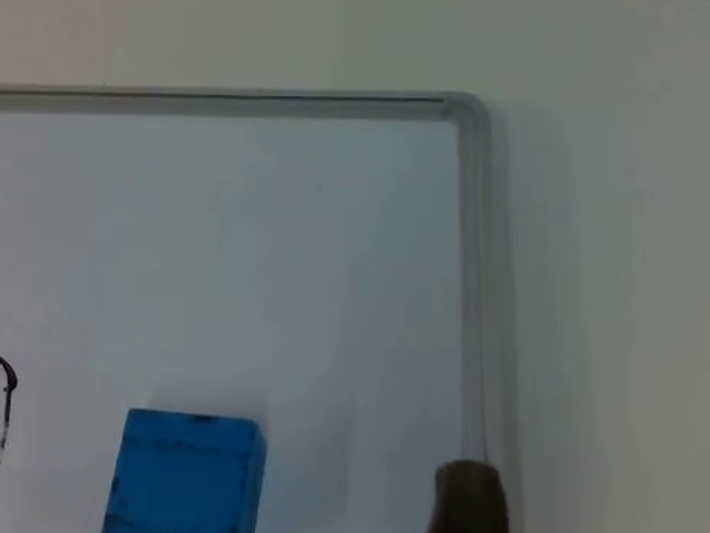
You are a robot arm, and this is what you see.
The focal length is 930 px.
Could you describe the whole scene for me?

A white panel with a rounded grey frame, much like a whiteboard, fills the left side, with a plain pale surface around it. A blue block with dark smudges rests against the panel, and a black mark or thin object shows at the left edge. A dark, blurry shape pokes in from the bottom, near the frame.

Could you estimate how far point <428, 393> is from the camera? A rough figure will do. Spell it out.

forty-two centimetres

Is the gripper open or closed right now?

I can't tell, because only one dark shape that may be part of the gripper shows at the bottom edge.

How far is the blue cube seen at <185, 484> from me, looking through this camera? A rough figure will do. Spell it out.

thirty-five centimetres

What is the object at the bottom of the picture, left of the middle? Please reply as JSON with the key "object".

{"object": "blue block"}

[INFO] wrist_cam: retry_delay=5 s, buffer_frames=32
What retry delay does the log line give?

The log line gives a retry delay of 5 s.

